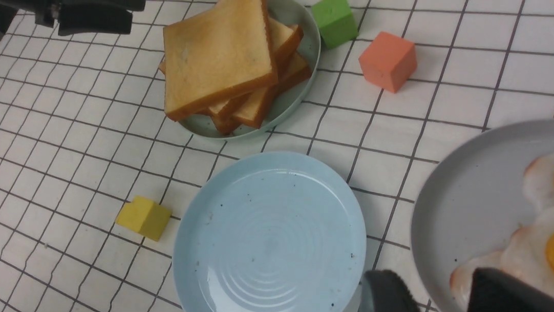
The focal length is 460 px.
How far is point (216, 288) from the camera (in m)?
0.44
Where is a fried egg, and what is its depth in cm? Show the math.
Pixel: (544, 177)
Edge pixels: (544, 156), (544, 209)
Size in the image = 209 − 156 = 53 px
Physical size ≈ 4.3 cm
Depth = focal length × physical size / size in the image = 460 × 4.3 / 53 = 37.3 cm
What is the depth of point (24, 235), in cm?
57.8
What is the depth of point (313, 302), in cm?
39.6
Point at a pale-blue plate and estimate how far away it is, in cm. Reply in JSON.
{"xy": [269, 259], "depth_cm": 42.9}
